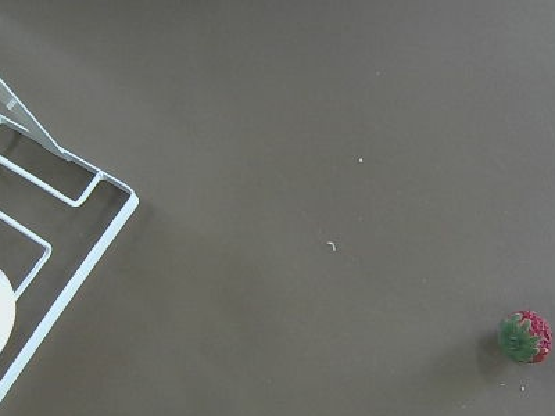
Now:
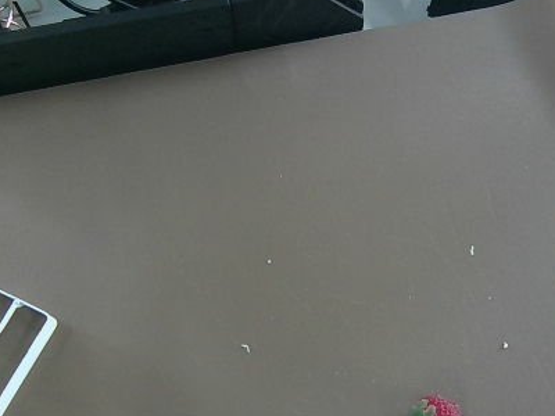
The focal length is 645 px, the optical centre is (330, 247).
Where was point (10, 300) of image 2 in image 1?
[93, 171]
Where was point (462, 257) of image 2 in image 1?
out of view
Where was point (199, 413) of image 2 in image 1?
[280, 306]
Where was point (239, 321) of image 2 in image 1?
[326, 217]
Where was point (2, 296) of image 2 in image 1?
[84, 167]
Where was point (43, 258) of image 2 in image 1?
[128, 134]
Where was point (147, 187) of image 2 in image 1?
[238, 72]
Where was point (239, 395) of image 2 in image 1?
[322, 292]
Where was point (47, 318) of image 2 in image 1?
[130, 194]
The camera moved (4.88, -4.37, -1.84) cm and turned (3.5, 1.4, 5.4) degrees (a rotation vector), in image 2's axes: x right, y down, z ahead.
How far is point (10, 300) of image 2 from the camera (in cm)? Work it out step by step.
In image 1: (93, 171)
Lens distortion: small
Without the rotation = (93, 171) rotated by (-3.5, -1.4, -5.4) degrees = (72, 234)
Disparity in y = 234 - 300 = -66 px
Pixels from centre = 234 - 247 = -13 px
Depth = (focal length * move down - pixels from centre * move ahead) / disparity = (645 * (-4.37) - (-13) * (-1.84)) / (-66) = (-2818.65 - 23.92) / (-66) = -2842.57 / (-66) = 43.1 cm
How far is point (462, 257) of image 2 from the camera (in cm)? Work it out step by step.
In image 1: out of view, so can't triangulate
Depth by eye ~ 46.7 cm
